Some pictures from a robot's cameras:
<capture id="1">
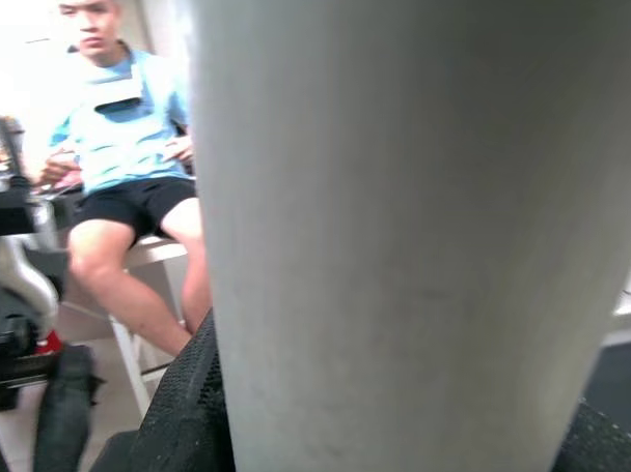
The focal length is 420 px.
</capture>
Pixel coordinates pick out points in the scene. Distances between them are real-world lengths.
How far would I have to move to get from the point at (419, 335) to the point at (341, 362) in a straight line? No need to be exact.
11 millimeters
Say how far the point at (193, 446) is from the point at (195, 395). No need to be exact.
7 millimeters
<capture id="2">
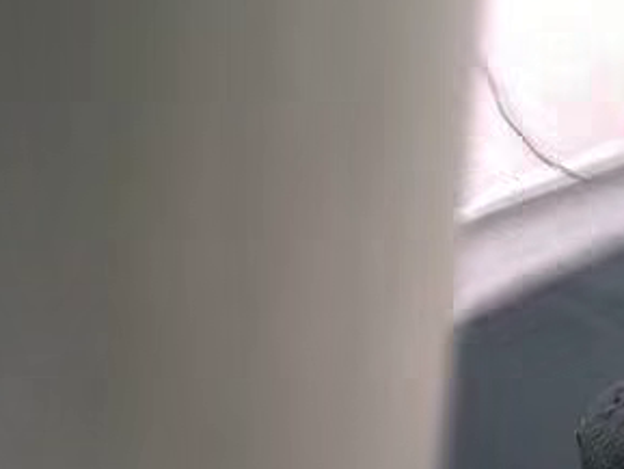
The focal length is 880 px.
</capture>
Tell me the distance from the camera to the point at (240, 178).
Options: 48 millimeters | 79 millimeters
48 millimeters
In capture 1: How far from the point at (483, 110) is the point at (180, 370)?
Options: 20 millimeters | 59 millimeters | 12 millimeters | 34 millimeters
59 millimeters
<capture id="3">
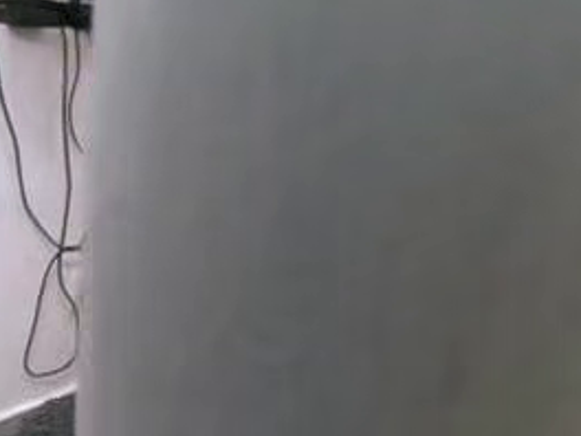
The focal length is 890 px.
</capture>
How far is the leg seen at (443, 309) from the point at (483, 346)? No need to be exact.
3 millimeters
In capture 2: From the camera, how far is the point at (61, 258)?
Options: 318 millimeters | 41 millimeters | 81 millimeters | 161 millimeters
41 millimeters
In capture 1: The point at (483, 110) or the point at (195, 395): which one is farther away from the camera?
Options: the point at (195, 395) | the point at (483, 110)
the point at (195, 395)
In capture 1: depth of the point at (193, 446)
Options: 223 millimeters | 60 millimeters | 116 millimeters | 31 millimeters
60 millimeters
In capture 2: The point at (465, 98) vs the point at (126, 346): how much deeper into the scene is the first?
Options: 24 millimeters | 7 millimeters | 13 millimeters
24 millimeters
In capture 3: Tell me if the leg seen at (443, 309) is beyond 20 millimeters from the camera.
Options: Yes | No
Yes
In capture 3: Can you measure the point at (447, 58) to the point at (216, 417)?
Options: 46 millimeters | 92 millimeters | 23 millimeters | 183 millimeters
23 millimeters
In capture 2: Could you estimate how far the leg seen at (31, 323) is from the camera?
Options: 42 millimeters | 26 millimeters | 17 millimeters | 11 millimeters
42 millimeters
